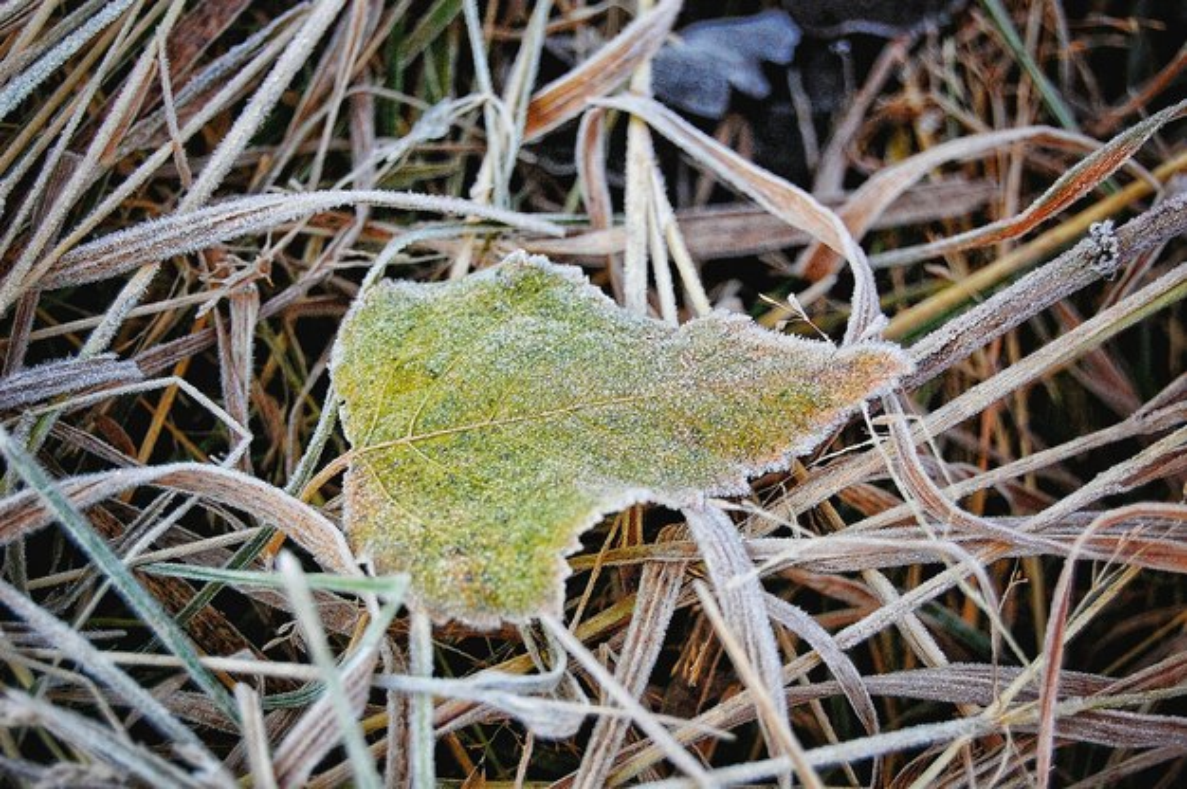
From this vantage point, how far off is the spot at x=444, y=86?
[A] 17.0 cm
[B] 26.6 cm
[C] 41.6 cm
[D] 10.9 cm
[A]
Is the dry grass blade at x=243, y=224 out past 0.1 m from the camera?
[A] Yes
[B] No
[A]
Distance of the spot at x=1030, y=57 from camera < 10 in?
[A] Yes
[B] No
[A]
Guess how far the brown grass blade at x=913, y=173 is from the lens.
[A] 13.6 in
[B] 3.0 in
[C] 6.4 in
[C]
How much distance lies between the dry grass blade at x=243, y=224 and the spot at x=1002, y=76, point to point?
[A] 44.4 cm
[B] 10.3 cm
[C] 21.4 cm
[B]
